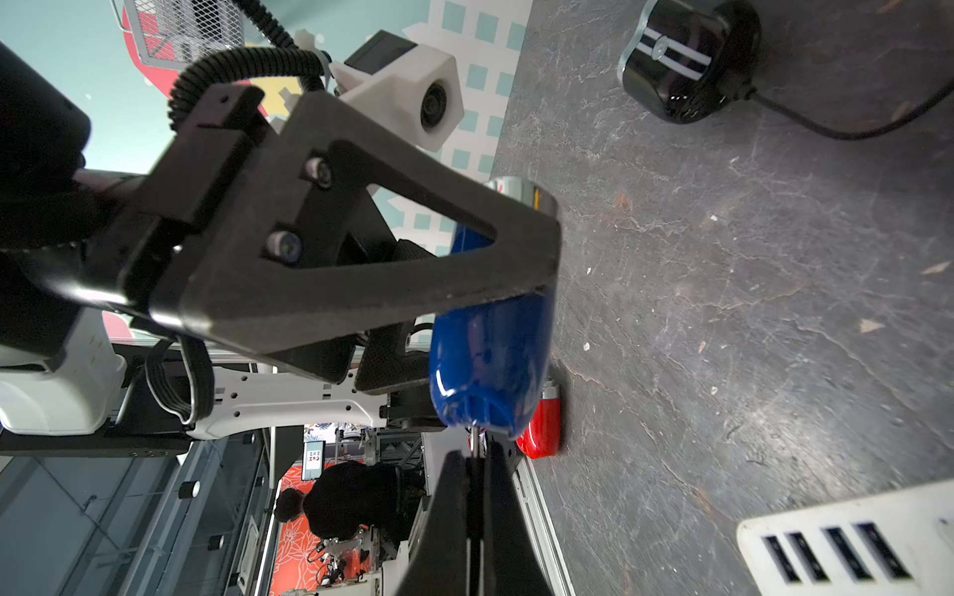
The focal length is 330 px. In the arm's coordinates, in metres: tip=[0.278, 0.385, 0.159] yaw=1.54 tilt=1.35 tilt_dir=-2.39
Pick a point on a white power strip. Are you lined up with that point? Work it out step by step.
White power strip: at (793, 541)
Going straight down, the gripper lands at: (809, 457)
Offset right in the image ≈ 0.005 m, after correcting for the viewing angle (in raw pixels, the point is left of the landing spot)
Offset up in the image ≈ -0.023 m
Image right, in the arm's axes = (cos(yaw), sin(yaw)) = (cos(1.54), sin(1.54)) = (0.031, 1.000)
Image up, in the arm's axes = (-sin(yaw), cos(yaw)) = (-1.000, 0.031)
Move = offset right · image right + offset up · image up = 0.005 · (0.031, 1.000) + (-0.023) · (-1.000, 0.031) = (0.023, 0.004) m
Goal = tip + move = (0.278, 0.385) + (0.023, 0.004) = (0.301, 0.389) m
Length of the move = √(0.023² + 0.004²) = 0.023 m
Lined up (within 0.02 m)? 0.023 ≥ 0.02, so no
